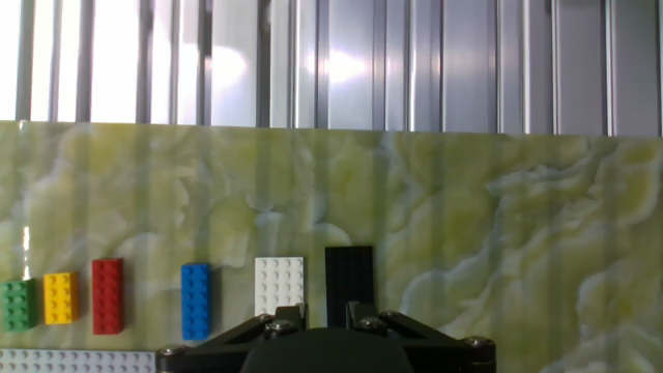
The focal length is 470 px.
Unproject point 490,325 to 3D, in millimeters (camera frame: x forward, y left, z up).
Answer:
(319, -106, -97)

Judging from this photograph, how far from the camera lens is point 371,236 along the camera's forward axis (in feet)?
1.044

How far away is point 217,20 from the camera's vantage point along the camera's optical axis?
324 millimetres

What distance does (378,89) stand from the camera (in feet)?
1.066

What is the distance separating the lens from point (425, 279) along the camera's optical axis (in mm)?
318

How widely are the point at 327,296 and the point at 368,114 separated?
127 mm

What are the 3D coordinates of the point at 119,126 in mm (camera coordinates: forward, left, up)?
(316, 144, 37)

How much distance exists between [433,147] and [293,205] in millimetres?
104

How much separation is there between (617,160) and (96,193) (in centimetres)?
35.6

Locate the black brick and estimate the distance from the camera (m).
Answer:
(348,279), 0.315 m

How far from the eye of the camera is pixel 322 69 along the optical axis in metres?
0.324

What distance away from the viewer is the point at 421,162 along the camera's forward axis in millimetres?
322

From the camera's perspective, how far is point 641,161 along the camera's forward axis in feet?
1.072

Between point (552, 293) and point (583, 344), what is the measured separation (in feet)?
0.133

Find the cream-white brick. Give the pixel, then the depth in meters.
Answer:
(280, 285), 0.312 meters

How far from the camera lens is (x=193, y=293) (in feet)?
0.998
